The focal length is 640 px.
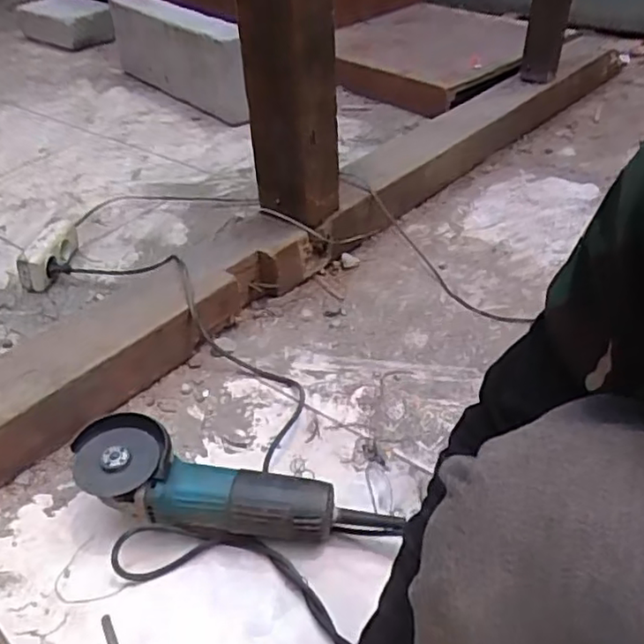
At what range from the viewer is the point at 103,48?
190.9 centimetres

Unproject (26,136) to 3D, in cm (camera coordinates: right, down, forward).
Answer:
(-69.0, -43.4, 149.1)

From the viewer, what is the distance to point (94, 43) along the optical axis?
1.921m

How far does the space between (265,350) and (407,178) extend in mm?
426

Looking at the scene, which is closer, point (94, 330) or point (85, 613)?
point (85, 613)

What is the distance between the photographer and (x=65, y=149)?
143.5 centimetres

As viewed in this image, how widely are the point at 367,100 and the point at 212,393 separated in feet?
3.274

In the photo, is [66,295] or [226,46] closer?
[66,295]

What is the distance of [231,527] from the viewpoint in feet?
2.104

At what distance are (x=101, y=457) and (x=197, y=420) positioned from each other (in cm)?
16.9

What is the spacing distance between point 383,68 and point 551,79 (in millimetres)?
408

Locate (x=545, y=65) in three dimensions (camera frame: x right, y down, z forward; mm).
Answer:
(480, -550, 1369)

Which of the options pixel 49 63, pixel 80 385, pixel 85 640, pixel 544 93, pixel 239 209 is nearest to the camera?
pixel 85 640

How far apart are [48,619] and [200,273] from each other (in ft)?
1.473

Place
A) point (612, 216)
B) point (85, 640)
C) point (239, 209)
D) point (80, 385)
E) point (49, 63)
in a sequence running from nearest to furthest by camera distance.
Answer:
1. point (612, 216)
2. point (85, 640)
3. point (80, 385)
4. point (239, 209)
5. point (49, 63)

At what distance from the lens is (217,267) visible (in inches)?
35.47

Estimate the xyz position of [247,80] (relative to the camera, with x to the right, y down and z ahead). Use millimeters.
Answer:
(-101, -327, 864)

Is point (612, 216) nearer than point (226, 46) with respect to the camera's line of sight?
Yes

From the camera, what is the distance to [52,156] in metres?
1.405

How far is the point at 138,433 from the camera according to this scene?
0.666 meters

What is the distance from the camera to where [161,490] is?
63.7cm

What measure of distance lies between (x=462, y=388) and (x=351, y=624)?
0.326 meters

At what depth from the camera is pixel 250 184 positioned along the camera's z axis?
1258mm
